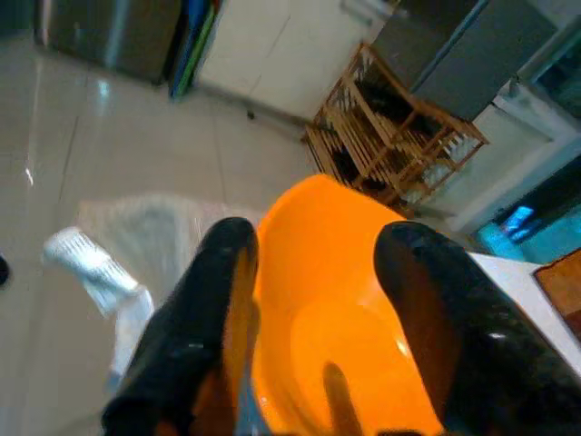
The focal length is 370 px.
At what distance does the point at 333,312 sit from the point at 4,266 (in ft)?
3.069

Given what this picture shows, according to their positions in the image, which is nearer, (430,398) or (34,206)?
(430,398)

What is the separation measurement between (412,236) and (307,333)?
11.8 centimetres

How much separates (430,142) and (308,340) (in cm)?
137.6

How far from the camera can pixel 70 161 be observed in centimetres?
109.7

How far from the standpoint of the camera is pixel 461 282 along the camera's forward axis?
0.227 ft

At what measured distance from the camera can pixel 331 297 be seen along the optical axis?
206 millimetres

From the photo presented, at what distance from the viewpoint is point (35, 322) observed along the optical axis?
80.4cm

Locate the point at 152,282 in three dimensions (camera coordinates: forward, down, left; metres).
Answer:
(0.269, 0.051, 0.101)

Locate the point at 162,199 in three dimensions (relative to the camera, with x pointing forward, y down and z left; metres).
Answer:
(0.262, -0.010, 0.091)

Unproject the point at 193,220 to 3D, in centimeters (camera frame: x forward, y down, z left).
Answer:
(22.5, 0.4, 5.9)

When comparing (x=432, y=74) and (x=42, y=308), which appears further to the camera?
(x=432, y=74)

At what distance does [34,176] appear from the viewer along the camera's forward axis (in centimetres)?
100.4

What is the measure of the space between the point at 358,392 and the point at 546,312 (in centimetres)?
31.6

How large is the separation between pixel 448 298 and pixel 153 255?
0.237m

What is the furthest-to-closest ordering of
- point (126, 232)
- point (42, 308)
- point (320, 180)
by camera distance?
1. point (42, 308)
2. point (126, 232)
3. point (320, 180)

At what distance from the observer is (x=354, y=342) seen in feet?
0.651

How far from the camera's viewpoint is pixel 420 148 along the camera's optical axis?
1435 mm

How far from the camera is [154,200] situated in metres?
0.265

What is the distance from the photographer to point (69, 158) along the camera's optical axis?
3.619 ft

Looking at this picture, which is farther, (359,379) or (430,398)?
(359,379)

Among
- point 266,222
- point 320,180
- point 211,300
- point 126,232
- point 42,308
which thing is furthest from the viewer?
point 42,308

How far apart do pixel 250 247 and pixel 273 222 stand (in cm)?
7.6
